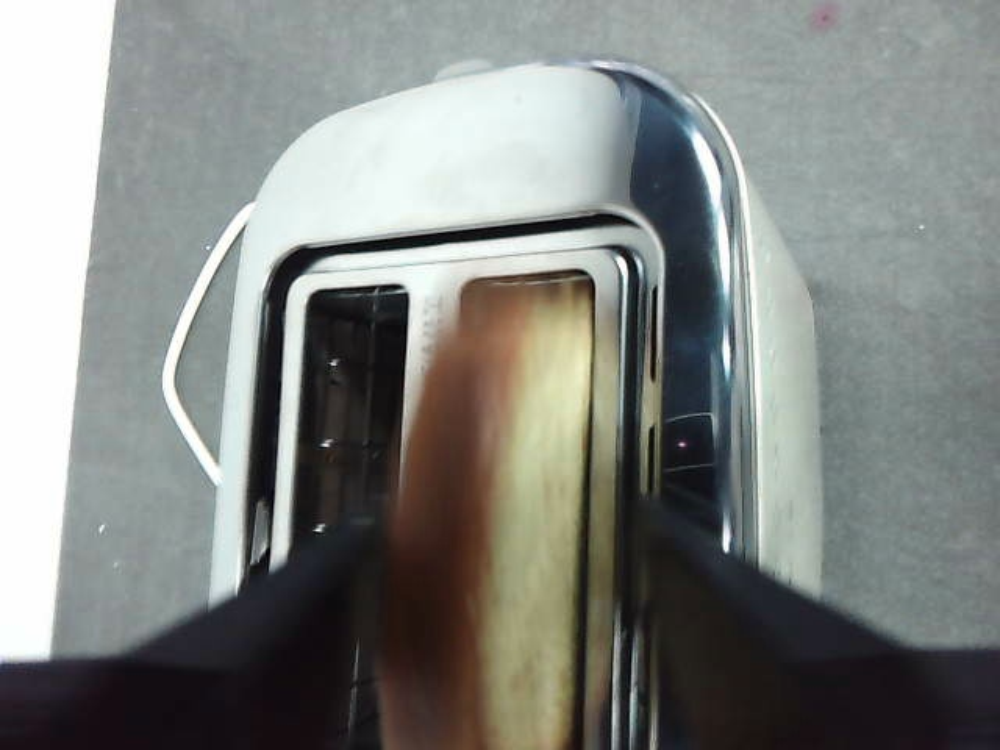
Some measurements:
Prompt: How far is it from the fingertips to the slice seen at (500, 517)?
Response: 0.7 cm.

